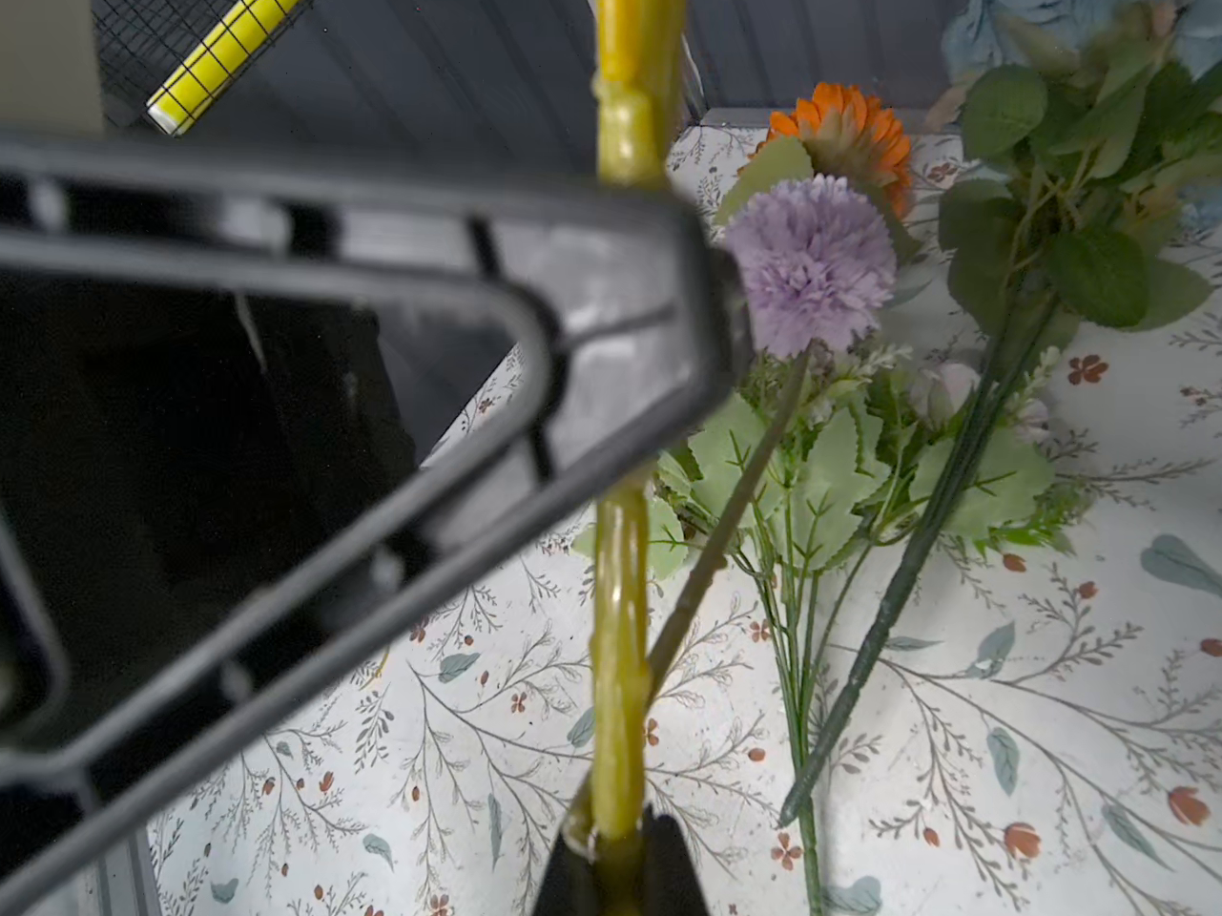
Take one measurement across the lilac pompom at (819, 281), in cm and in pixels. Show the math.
Actual size: about 5.9 cm
Opposite edges: (791, 181), (839, 351)
Apparent size = sqrt((839 - 791)^2 + (351 - 181)^2) = 177 px
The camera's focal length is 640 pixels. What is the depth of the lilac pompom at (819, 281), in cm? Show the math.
Depth = focal length * actual size / apparent size = 640 * 5.9 / 177 = 21.3 cm
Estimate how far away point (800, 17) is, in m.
0.49
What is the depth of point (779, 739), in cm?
29.4
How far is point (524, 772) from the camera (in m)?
0.35
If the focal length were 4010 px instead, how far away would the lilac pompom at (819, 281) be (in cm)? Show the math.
Depth = focal length * actual size / apparent size = 4010 * 5.9 / 177 = 133.7 cm
